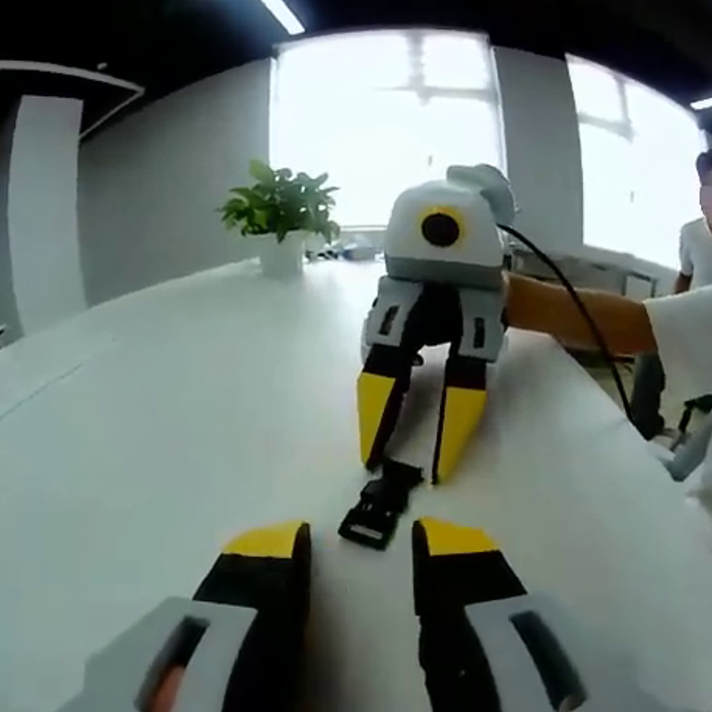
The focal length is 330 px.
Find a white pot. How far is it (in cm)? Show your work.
Pixel: (282, 258)
Opposite edges: (259, 258), (303, 253)
Span in pixels = sqrt((303 - 259)^2 + (258 - 253)^2) = 44 px
Physical span: about 13.0 cm
Depth = focal length * physical span / span in pixels = 330 * 13.0 / 44 = 97.5 cm
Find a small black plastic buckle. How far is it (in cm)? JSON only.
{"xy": [369, 524], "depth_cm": 12.4}
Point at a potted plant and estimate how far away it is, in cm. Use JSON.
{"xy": [279, 212], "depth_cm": 86.3}
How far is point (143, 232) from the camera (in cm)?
228.4
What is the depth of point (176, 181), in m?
2.12
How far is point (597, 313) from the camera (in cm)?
25.9
